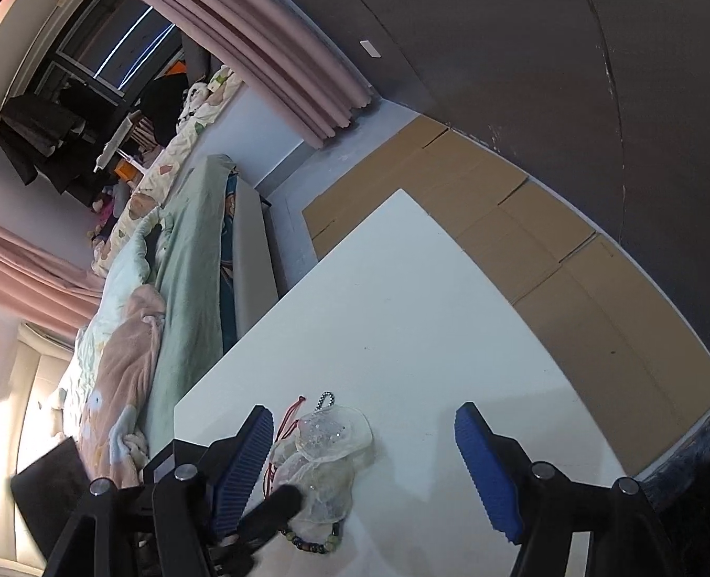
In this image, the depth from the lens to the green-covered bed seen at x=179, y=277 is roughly 0.713 metres.
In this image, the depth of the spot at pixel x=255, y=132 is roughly 1.521 metres.
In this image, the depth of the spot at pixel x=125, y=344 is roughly 0.583 metres.
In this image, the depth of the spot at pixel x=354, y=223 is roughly 1.128 metres.
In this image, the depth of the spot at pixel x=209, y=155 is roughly 1.411 metres.
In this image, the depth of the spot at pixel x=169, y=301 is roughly 0.670 metres.
